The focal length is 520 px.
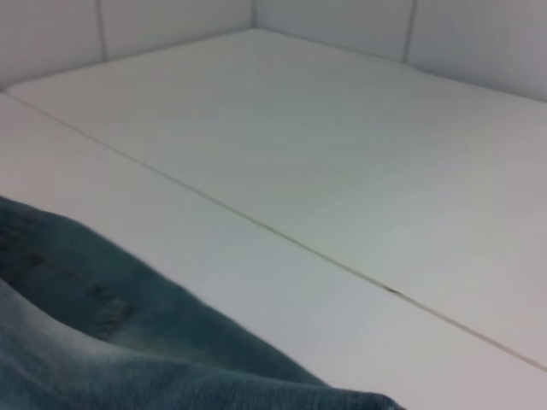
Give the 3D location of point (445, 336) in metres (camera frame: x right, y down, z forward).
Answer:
(0.127, 0.099, 0.398)

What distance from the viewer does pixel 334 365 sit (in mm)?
368

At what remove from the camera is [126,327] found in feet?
1.290

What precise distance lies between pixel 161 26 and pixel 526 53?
650 millimetres

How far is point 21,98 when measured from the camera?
0.819 metres

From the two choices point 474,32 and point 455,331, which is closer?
point 455,331

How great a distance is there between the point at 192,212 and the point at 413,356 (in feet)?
0.884

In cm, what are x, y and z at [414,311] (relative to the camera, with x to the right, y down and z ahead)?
(11.0, 8.5, 42.0)

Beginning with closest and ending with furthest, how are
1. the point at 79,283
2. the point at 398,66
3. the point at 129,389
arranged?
the point at 129,389
the point at 79,283
the point at 398,66

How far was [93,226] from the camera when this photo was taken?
51.2 centimetres

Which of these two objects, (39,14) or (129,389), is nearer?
(129,389)

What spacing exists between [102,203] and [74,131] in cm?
21.7

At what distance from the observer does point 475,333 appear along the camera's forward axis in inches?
15.78

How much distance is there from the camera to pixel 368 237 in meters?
0.510

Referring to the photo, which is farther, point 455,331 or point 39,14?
point 39,14

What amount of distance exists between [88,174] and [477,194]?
1.470ft

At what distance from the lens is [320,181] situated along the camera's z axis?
60.9cm

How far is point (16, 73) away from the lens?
0.828m

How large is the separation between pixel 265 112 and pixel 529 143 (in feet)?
1.239

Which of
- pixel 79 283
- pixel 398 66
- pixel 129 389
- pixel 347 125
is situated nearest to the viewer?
pixel 129 389

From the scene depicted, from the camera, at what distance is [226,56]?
1.064 m

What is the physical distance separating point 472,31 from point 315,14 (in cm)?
35.0

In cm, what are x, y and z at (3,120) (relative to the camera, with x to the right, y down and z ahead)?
(-39.3, -12.3, 74.6)
